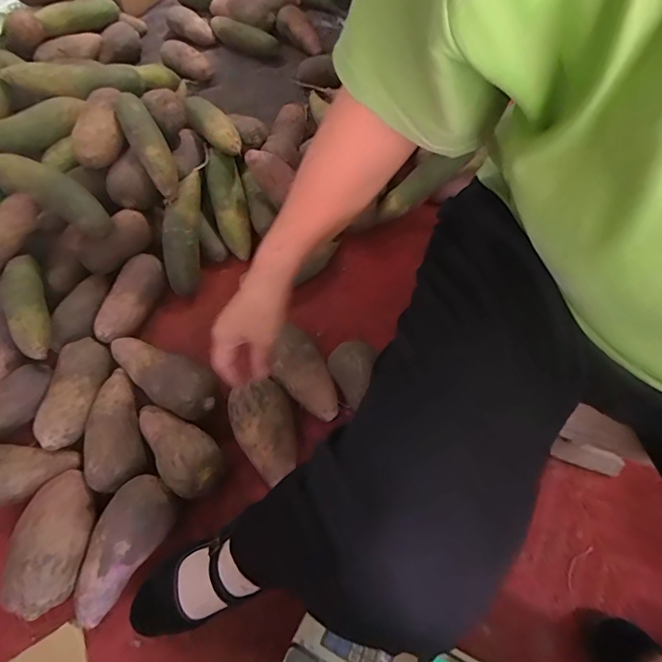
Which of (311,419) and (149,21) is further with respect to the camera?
(149,21)

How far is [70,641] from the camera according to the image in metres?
0.252

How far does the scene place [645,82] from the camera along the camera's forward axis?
18.0 centimetres

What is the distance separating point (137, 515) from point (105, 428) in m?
0.130

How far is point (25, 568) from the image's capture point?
51.3 cm

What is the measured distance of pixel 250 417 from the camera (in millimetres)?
596

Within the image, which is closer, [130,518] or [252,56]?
[130,518]

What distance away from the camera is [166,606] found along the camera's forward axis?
543 millimetres

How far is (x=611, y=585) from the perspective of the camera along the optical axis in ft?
1.814

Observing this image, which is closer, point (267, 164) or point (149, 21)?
point (267, 164)

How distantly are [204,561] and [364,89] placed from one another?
0.522m

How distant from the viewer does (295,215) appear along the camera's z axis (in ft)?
1.266

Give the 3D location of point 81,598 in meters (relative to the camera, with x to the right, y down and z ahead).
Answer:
(-0.298, 0.320, 0.530)

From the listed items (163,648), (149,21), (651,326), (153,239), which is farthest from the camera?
(149,21)

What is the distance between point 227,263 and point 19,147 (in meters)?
0.379

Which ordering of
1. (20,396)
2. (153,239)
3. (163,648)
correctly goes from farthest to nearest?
(153,239)
(20,396)
(163,648)

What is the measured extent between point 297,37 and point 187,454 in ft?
3.114

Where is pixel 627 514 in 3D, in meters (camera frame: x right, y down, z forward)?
(0.390, 0.241, 0.584)

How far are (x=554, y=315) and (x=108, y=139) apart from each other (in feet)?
2.355

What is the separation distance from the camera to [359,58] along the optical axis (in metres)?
0.303

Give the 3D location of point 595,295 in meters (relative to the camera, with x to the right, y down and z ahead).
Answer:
(0.153, -0.020, 0.256)

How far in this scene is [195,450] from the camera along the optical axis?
0.572 metres

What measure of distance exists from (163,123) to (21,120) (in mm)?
220
